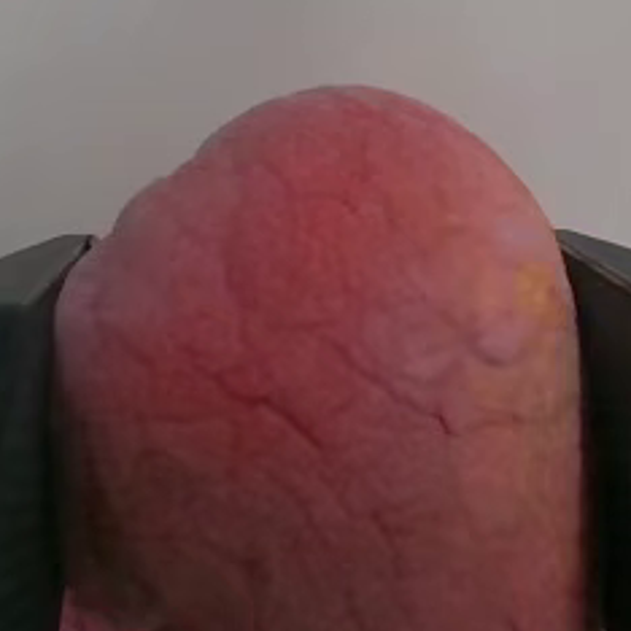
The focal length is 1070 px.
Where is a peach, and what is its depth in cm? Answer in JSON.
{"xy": [327, 618], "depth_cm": 6.7}
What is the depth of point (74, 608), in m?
0.077
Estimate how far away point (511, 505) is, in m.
0.069
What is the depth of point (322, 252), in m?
0.073
